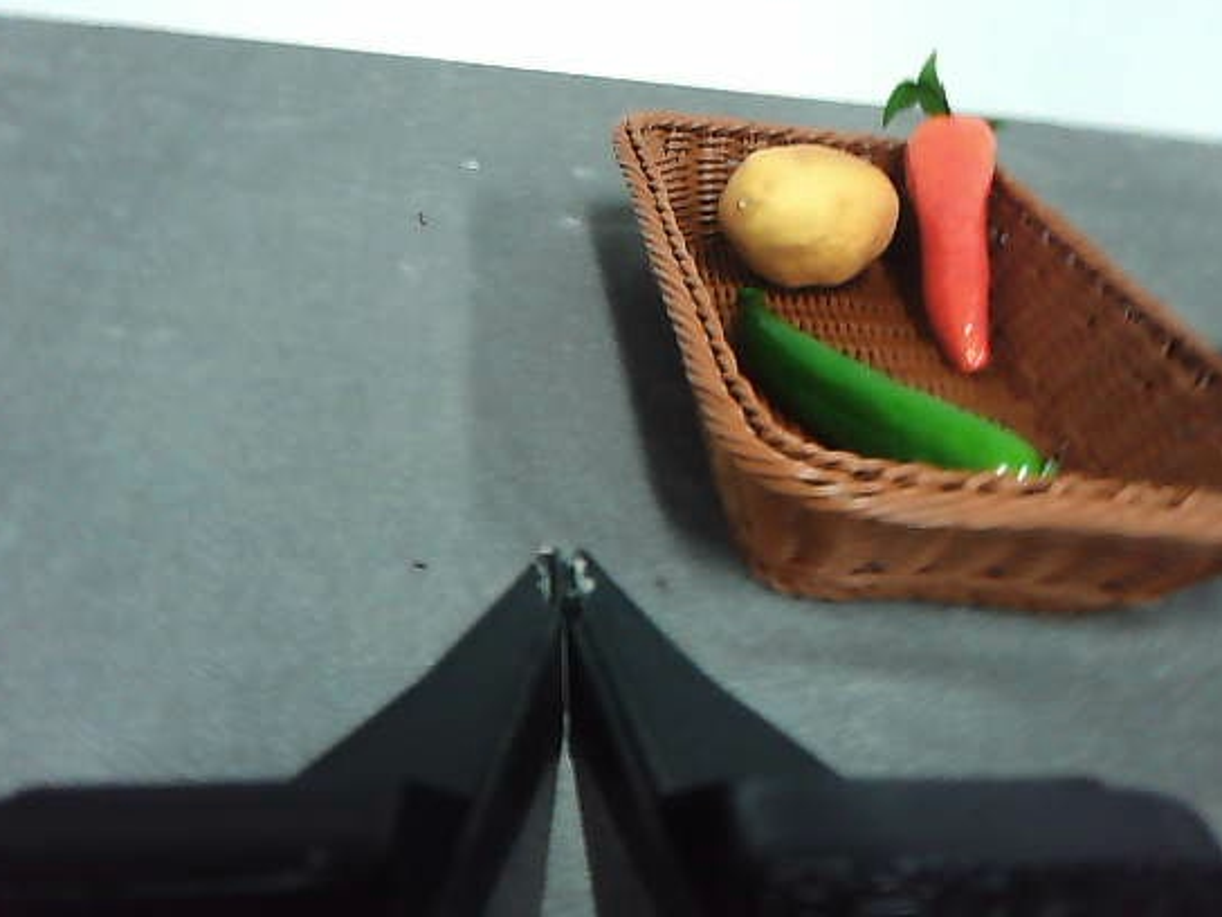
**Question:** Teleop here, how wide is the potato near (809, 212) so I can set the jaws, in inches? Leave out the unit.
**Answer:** 3.2

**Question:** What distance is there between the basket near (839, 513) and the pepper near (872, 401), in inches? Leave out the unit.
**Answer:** 3.7

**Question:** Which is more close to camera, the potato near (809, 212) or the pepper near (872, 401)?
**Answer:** pepper

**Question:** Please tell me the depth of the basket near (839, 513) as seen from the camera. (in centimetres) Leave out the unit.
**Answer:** 25.9

